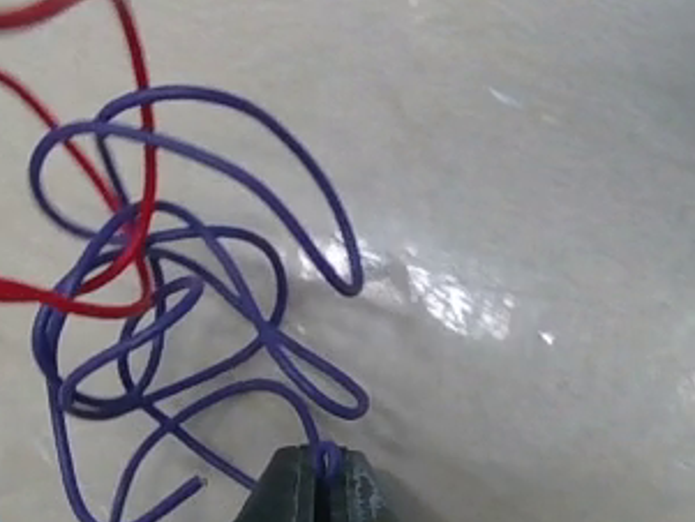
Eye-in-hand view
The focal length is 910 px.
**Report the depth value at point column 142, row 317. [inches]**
6.6

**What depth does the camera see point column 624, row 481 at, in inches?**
5.5

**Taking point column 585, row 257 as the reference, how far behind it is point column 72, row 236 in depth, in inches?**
1.1

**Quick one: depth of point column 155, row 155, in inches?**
6.9

